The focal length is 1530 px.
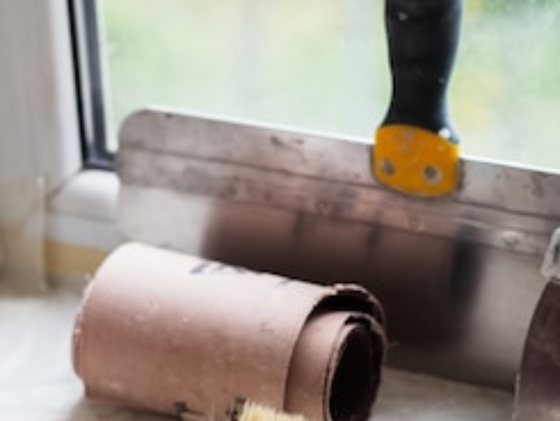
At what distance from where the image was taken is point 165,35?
3.92 feet

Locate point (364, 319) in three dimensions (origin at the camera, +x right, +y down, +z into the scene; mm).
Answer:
(58, 75, 1055)

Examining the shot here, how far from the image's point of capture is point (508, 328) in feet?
3.59

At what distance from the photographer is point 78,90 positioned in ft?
4.02

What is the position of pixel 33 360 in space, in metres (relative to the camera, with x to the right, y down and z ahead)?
(-0.19, 0.11, 1.16)

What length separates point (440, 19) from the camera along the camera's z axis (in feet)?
3.31

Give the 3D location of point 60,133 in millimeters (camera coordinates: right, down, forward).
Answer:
(-176, -61, 1221)

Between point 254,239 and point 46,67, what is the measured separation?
219 millimetres

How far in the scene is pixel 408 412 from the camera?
1.09 metres

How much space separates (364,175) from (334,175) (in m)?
0.02

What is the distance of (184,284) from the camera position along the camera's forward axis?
3.49ft

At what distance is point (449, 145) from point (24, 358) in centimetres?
37

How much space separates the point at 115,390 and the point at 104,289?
0.24 feet

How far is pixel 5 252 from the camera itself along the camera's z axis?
4.16 feet

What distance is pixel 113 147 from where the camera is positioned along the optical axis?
125 centimetres

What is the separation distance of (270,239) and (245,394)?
0.49 ft

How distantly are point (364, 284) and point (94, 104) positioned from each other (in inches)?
11.0

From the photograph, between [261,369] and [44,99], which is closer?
[261,369]

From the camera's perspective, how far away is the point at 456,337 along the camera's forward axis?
1116 mm
